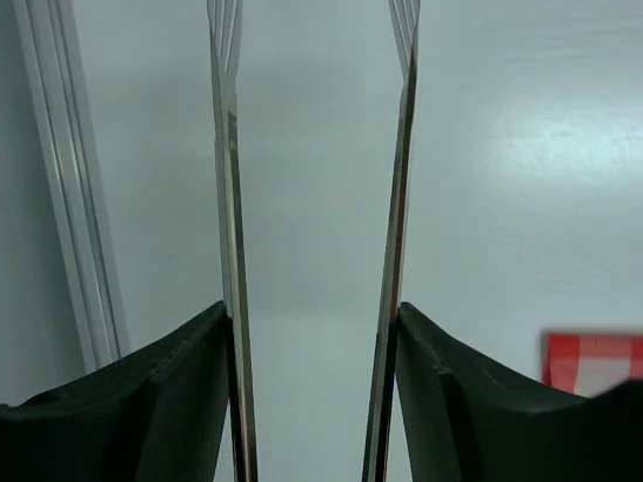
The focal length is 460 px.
**Question:** Estimate the distance from the camera to the point at [273, 12]. In m, please. A rough figure will do.
**Answer:** 0.26 meters

**Question:** The point at [443, 389] or the point at [584, 144]: which one is nearer the camera?
**Answer:** The point at [443, 389]

**Question:** Next, the distance between the point at [166, 172] and the point at [273, 12]. In m, please. A rough figure will do.
**Answer:** 0.12 meters

**Question:** How much farther than the point at [589, 48] is the point at [166, 172] from the camera, in m? A rough figure will do.
**Answer:** 0.06 meters

**Question:** Let me know whether the point at [567, 192] is farther from the camera than 0.1 meters. Reply YES or NO.
**Answer:** YES

**Question:** I want to know how far the point at [443, 389] is from the point at [584, 144]. In m, please. A rough figure will do.
**Answer:** 0.22 meters

**Question:** What's the depth of the point at [501, 335] in this frame, in m? A rough figure will do.
**Answer:** 0.28 meters

